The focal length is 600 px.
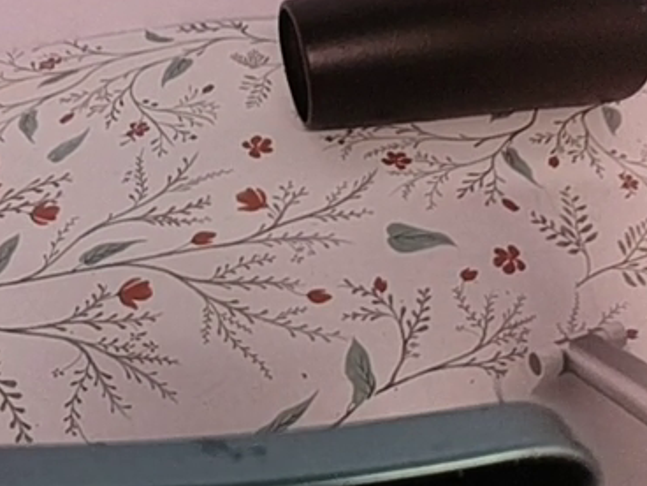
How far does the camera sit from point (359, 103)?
294 millimetres

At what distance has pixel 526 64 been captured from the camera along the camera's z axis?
299 mm

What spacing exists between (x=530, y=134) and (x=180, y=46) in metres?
0.23

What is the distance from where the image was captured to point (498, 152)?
325mm

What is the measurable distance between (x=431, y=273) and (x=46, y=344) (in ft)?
0.56

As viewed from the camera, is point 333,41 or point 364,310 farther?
point 333,41

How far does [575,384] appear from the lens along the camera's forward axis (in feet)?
0.77

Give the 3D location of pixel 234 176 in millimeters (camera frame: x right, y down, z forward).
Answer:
(-45, -34, 302)

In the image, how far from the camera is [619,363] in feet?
0.65

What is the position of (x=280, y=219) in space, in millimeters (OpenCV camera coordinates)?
(-20, -11, 284)

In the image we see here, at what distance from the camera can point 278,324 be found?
0.810ft

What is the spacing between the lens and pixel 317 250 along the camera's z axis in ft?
0.90

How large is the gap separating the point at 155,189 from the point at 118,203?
20 millimetres

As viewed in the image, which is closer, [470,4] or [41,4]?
[470,4]

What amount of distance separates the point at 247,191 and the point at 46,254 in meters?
0.10

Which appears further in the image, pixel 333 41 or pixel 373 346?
pixel 333 41

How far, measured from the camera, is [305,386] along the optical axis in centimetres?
22.9
